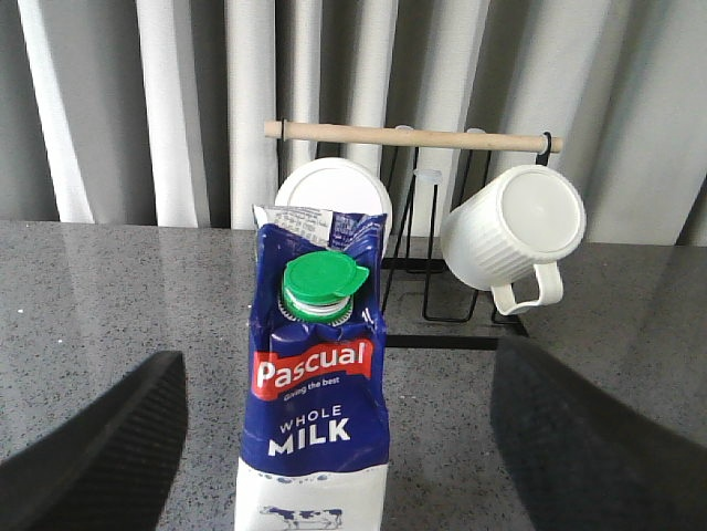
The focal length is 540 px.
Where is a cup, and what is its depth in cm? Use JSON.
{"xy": [512, 232], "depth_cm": 38.7}
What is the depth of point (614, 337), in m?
0.518
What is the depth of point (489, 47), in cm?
57.9
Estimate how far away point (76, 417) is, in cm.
7.9
